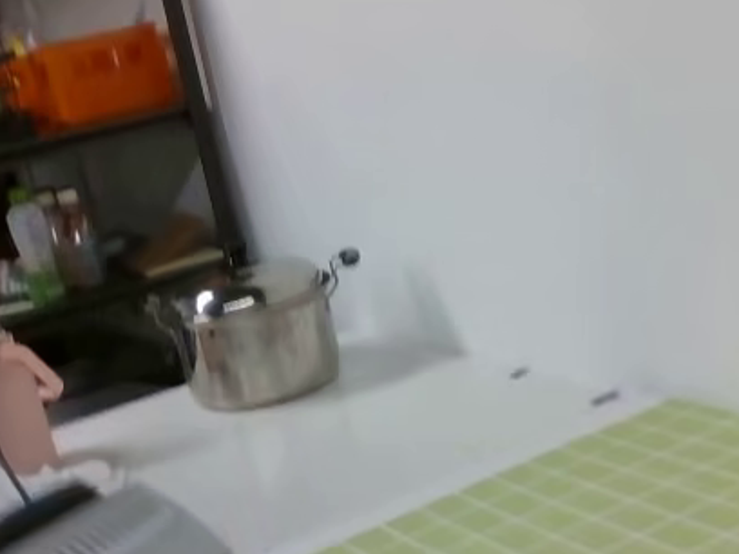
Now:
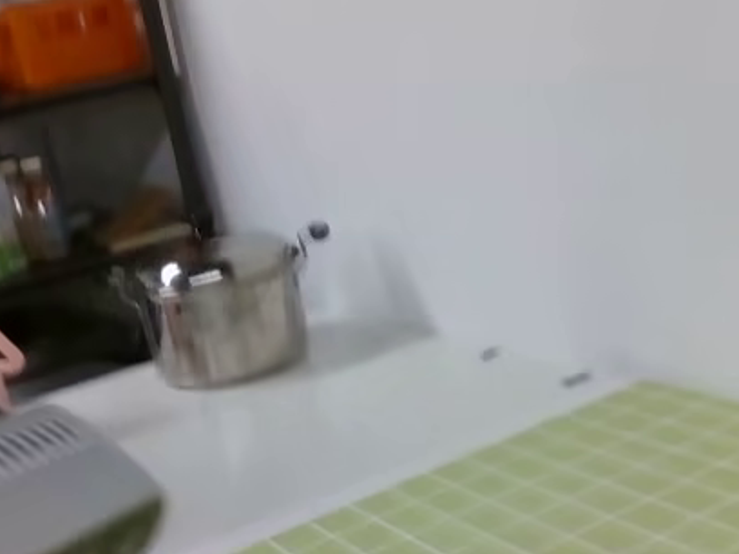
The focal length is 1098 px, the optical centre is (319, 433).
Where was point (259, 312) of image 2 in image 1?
[292, 336]
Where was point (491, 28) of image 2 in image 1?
[514, 56]
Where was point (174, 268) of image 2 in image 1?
[208, 296]
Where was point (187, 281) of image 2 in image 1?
[221, 308]
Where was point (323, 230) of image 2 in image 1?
[354, 257]
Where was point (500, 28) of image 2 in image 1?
[523, 56]
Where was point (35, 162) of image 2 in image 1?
[71, 193]
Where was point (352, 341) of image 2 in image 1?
[382, 363]
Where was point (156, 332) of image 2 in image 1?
[191, 356]
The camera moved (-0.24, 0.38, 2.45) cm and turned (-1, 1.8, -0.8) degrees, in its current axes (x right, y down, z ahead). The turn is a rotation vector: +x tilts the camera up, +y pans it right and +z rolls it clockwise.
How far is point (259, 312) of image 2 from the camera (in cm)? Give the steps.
In image 1: (292, 336)
Lens distortion: small
Without the rotation = (292, 336) rotated by (1, -1.8, 0.8) degrees = (259, 316)
Parallax in y = 316 − 312 = 4 px, too small to triangulate
Estimated depth ≈ 137.8 cm
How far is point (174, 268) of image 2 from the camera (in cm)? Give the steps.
In image 1: (208, 296)
Lens distortion: small
Without the rotation = (208, 296) rotated by (1, -1.8, 0.8) degrees = (175, 274)
Parallax in y = 274 − 268 = 6 px, too small to triangulate
Estimated depth ≈ 138.5 cm
